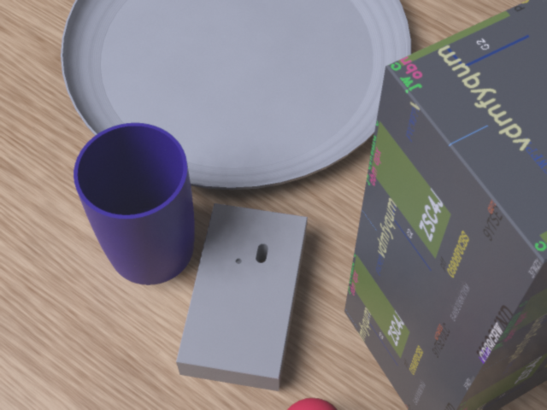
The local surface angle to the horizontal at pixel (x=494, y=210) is 89 degrees.
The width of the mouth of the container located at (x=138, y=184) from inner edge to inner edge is 0.062 m.
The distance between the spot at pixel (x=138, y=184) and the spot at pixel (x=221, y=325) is 0.113 m.
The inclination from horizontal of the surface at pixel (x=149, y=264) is 87 degrees.
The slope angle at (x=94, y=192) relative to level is 89 degrees.
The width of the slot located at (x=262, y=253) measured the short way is 0.007 m.
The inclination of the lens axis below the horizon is 60 degrees.
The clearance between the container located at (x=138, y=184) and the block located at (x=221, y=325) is 0.008 m.
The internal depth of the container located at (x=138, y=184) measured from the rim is 0.093 m.
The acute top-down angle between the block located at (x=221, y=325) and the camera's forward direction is 10 degrees.
